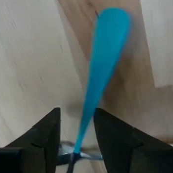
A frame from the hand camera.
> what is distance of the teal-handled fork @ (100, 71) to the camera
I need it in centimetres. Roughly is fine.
10 centimetres from the camera.
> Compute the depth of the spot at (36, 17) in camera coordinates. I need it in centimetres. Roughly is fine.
It's roughly 9 centimetres from the lens.
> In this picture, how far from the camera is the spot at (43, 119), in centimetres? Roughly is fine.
Around 8 centimetres.
